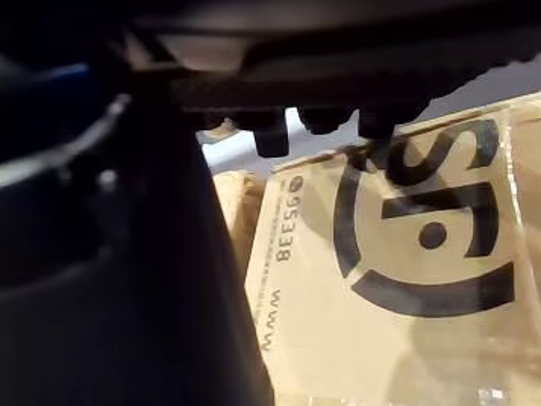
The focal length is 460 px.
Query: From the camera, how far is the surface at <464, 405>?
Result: 0.102 m
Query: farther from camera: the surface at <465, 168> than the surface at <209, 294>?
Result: Yep
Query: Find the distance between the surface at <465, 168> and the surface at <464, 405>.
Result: 0.059 m
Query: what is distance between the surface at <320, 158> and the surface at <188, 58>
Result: 0.101 m
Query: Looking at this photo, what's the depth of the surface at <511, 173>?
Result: 0.118 m
